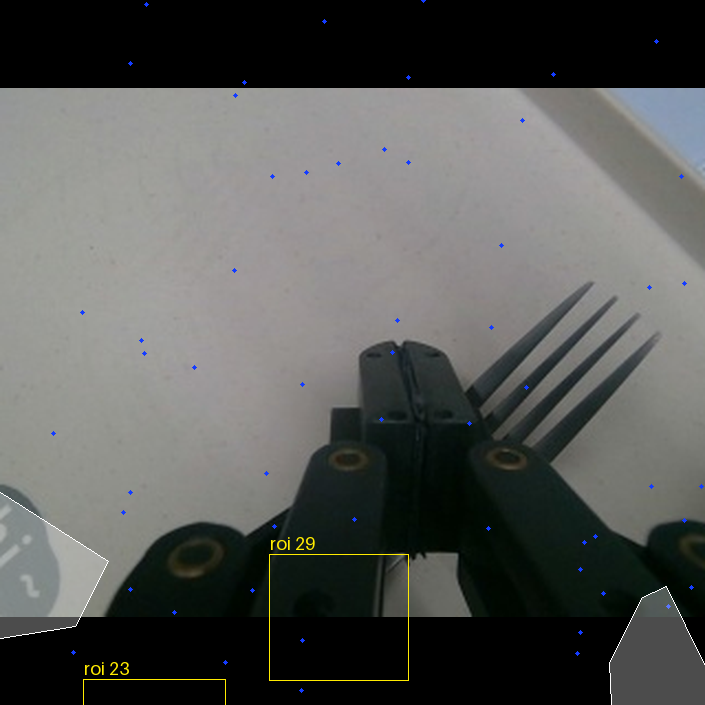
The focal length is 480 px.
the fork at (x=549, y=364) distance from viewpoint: 5 inches
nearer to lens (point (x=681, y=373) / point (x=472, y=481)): Point (x=472, y=481)
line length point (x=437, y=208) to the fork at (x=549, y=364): 2 inches
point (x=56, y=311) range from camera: 5 inches
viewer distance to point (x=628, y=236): 5 inches
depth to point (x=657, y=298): 5 inches
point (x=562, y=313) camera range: 5 inches
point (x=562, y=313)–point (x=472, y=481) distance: 3 inches
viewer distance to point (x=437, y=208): 5 inches
